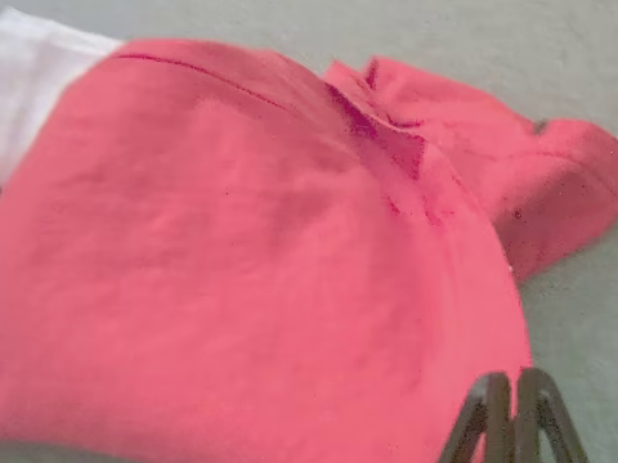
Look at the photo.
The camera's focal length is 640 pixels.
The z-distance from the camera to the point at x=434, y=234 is 179 mm.
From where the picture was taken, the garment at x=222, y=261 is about 171 mm away.
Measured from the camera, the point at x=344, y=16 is 341 mm away.
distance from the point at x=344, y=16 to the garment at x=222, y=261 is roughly 209 mm
